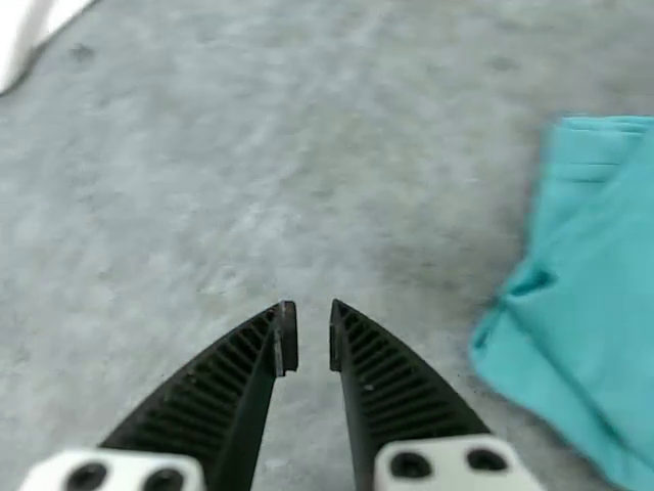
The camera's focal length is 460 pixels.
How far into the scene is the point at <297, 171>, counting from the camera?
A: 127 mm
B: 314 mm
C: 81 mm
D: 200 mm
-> D: 200 mm
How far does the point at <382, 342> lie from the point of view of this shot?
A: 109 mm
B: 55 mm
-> A: 109 mm
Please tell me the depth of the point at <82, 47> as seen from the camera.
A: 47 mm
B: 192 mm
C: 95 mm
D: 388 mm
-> B: 192 mm
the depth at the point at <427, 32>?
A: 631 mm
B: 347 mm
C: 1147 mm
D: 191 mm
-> D: 191 mm
